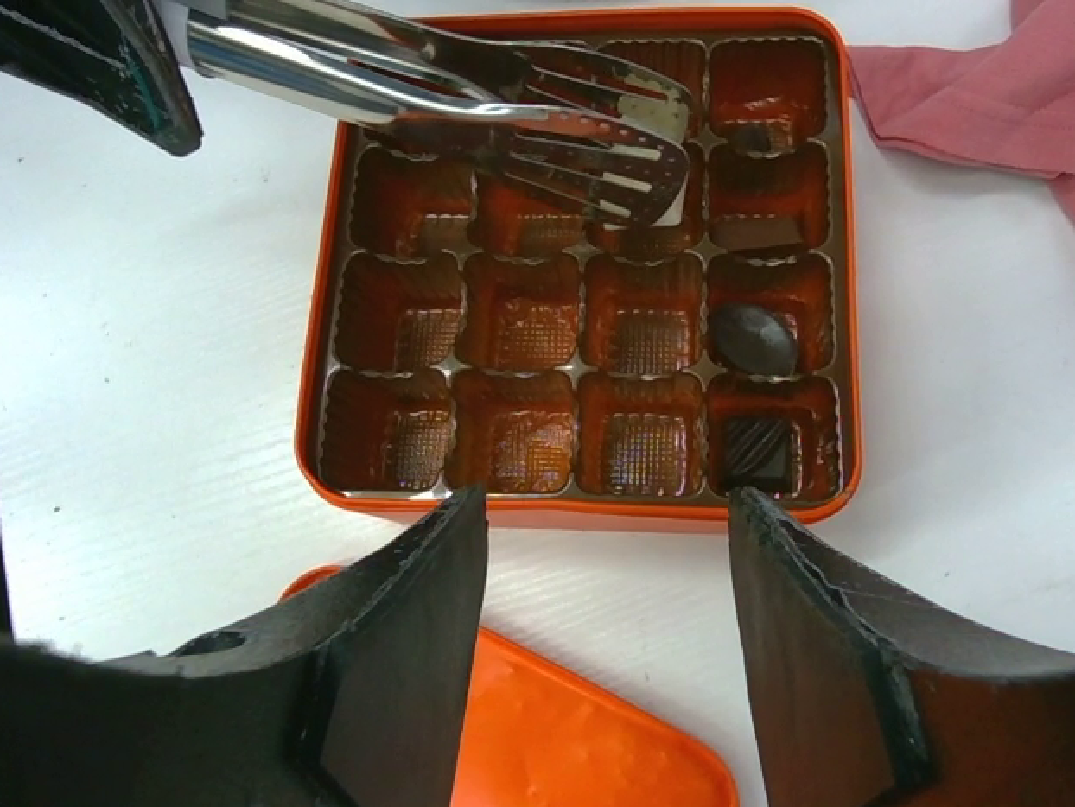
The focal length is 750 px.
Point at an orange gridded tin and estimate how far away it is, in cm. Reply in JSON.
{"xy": [517, 370], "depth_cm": 26.1}
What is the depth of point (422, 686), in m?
0.098
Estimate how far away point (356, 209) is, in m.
0.270
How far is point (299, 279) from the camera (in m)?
0.322
